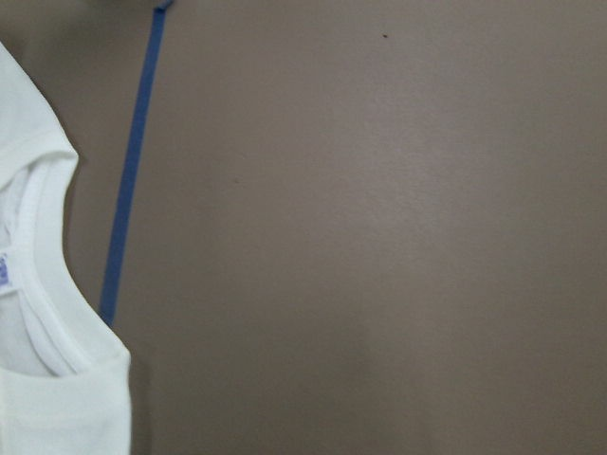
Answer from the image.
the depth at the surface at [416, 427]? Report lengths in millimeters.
Its depth is about 242 mm.
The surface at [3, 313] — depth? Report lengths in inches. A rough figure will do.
Its depth is about 10 in.
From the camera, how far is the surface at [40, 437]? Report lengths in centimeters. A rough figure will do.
The camera is 24 cm from the surface at [40, 437].
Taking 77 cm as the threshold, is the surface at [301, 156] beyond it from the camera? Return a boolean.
false
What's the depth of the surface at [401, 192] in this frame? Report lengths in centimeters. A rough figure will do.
I'd estimate 30 cm.
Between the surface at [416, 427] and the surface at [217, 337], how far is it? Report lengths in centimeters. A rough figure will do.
About 12 cm, straight-line.
